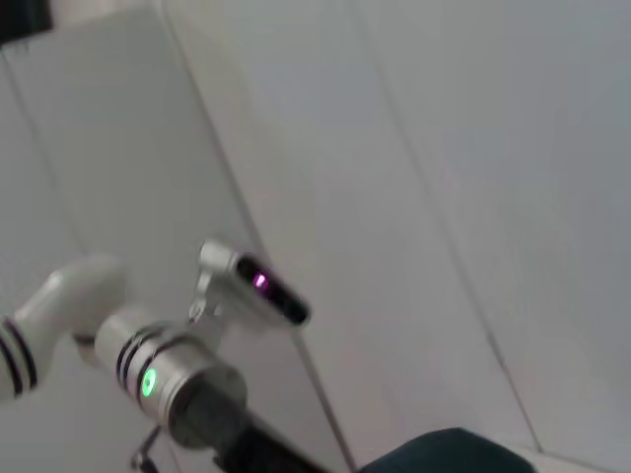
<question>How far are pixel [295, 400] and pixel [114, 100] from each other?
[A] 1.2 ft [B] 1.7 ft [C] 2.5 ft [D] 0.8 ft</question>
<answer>[C]</answer>
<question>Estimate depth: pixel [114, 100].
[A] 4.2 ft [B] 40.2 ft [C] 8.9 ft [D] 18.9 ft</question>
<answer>[A]</answer>
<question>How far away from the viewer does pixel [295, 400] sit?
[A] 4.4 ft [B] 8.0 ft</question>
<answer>[A]</answer>
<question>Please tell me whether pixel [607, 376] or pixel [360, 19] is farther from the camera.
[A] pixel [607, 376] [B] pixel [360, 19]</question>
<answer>[B]</answer>
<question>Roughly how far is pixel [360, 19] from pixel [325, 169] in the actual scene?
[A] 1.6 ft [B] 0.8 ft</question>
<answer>[B]</answer>
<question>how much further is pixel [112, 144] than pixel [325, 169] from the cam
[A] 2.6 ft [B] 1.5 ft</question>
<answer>[B]</answer>
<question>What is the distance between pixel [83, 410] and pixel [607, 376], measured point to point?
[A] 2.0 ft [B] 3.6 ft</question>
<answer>[B]</answer>
